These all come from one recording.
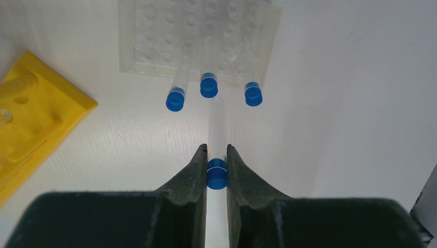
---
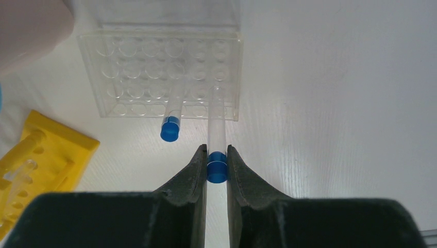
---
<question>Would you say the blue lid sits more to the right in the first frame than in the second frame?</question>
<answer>Yes</answer>
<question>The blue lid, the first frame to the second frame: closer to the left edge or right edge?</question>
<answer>Left edge</answer>
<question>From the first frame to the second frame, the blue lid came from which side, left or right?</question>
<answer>Right</answer>
